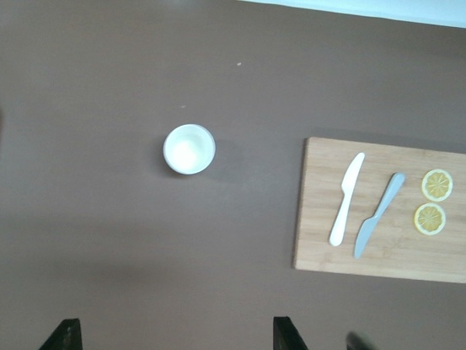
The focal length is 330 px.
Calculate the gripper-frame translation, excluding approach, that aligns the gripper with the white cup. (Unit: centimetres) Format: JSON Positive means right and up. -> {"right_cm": 0.0, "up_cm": 11.3}
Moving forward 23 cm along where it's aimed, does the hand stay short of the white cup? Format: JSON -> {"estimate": true}
